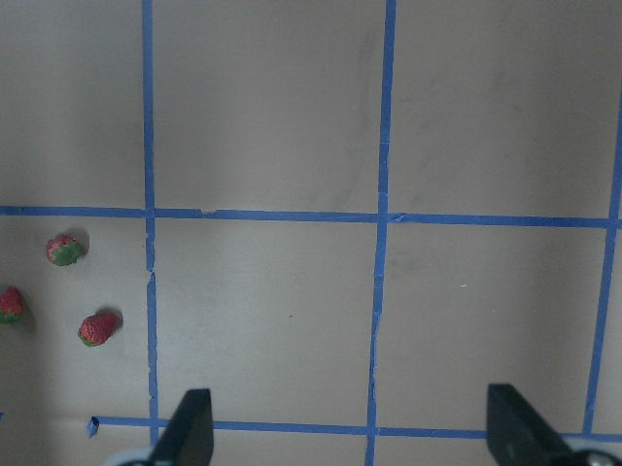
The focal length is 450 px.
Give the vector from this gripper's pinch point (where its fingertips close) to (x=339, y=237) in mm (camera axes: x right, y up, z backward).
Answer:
(17, 55, -314)

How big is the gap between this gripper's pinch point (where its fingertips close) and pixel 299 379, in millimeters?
350

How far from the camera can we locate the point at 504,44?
1.462 feet

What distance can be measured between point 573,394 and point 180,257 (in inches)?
17.73

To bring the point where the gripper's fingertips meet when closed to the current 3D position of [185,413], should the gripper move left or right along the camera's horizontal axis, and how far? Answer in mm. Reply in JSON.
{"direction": "left", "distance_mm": 48}

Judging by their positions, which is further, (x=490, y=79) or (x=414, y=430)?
(x=414, y=430)

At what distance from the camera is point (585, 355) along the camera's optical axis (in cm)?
48.2

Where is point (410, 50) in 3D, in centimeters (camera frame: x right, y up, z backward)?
(9.8, 18.4, -44.9)

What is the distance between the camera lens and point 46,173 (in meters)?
0.476

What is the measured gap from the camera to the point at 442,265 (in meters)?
0.475

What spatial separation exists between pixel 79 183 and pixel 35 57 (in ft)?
0.441

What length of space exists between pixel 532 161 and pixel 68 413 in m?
0.572

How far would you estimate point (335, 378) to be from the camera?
1.618ft

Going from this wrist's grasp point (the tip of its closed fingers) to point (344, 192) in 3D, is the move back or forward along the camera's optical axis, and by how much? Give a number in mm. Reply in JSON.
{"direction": "forward", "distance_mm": 308}

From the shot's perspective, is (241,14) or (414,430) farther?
(414,430)

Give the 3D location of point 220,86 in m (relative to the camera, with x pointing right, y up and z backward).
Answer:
(-0.094, 0.151, -0.460)

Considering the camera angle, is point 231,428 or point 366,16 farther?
point 231,428

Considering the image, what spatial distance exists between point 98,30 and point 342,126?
0.267 metres

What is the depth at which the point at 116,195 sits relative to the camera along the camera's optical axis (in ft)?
1.563

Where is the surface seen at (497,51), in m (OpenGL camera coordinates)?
(0.184, 0.182, -0.447)

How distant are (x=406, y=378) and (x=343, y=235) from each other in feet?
0.562

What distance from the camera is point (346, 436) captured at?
1.644 ft

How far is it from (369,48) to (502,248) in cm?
24.6

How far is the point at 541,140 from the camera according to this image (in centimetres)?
45.6

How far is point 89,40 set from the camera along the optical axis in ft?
1.502
